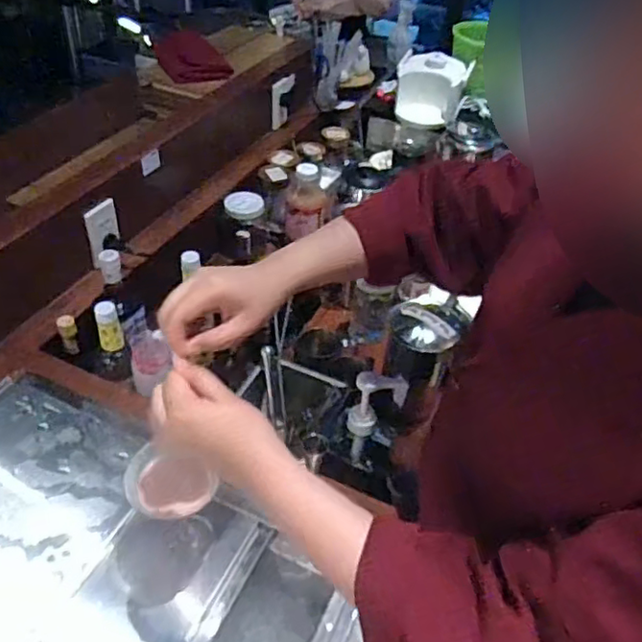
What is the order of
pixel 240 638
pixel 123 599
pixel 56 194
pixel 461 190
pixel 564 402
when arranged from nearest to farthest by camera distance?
1. pixel 564 402
2. pixel 461 190
3. pixel 123 599
4. pixel 240 638
5. pixel 56 194

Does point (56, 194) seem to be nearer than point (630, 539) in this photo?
No

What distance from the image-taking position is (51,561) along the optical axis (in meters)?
0.726

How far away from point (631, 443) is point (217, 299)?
0.352m

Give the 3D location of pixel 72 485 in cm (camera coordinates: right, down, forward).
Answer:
(-32.3, 21.3, 78.7)

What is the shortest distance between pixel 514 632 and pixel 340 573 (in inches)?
5.03

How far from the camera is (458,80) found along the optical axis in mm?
1523

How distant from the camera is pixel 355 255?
0.638 metres

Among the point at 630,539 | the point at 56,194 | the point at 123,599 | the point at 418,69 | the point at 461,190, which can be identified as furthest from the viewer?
the point at 418,69

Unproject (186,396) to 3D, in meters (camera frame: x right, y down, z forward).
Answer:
(-0.111, 0.063, 0.501)

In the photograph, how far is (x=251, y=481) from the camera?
485 millimetres

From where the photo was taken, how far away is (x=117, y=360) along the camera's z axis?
0.946 metres

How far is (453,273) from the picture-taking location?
26.48 inches

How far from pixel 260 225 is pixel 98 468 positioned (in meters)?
0.717

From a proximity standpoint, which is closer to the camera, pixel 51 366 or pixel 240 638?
pixel 240 638

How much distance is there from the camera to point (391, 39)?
182.8 cm

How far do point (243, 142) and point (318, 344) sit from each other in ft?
2.066

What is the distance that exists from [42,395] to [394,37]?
1475 mm

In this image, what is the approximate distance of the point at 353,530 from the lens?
0.473 m

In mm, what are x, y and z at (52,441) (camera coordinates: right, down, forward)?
(-369, 166, 833)

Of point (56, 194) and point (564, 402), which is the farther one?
point (56, 194)

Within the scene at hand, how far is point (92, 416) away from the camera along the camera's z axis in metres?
0.869

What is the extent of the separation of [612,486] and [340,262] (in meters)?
0.318
